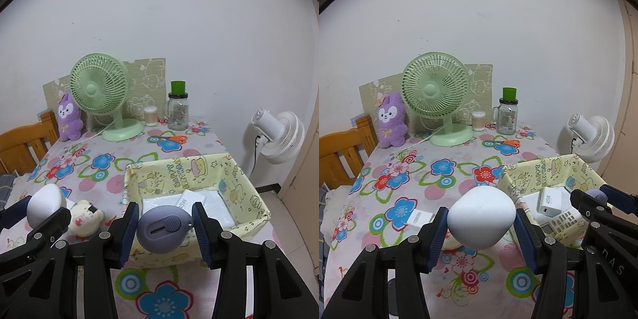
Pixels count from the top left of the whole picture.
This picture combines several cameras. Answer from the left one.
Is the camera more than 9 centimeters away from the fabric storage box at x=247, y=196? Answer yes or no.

yes

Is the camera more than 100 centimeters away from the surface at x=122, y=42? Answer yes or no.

no

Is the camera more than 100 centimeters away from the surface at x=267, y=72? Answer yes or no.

no

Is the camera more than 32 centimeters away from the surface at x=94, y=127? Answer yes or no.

yes

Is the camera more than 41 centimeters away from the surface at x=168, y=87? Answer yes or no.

yes

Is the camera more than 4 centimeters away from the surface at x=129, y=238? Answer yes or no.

yes

